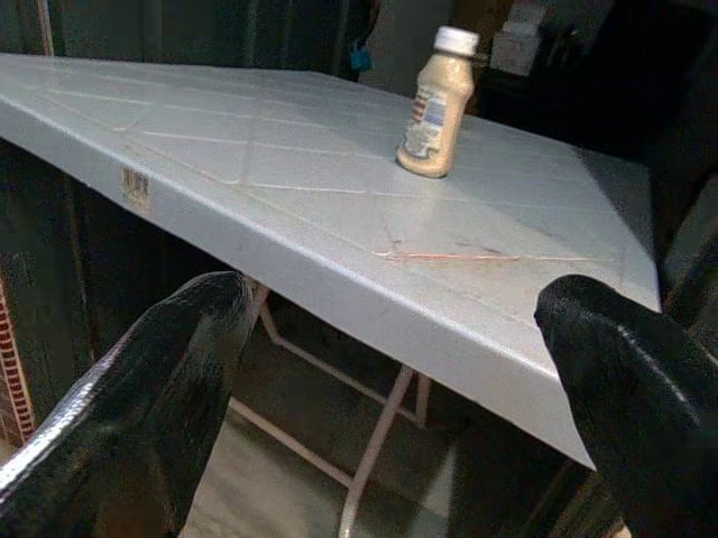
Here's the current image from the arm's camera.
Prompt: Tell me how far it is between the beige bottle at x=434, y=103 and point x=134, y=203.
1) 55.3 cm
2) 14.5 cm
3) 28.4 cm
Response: 3

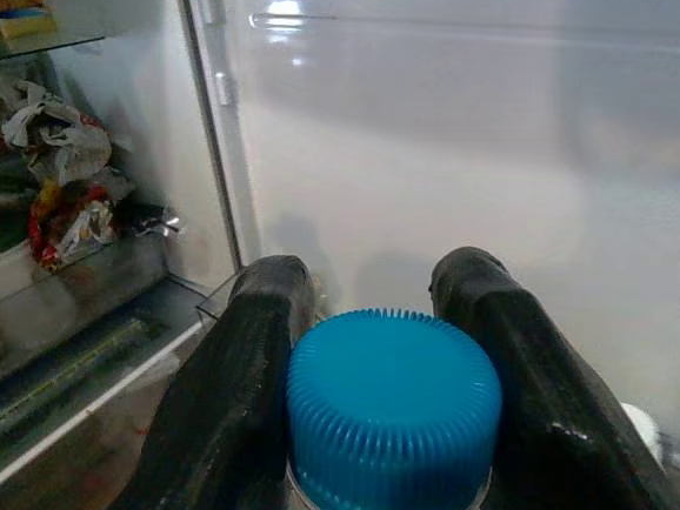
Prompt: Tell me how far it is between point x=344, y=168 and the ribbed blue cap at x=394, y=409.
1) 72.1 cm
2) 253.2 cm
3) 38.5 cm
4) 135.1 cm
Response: 3

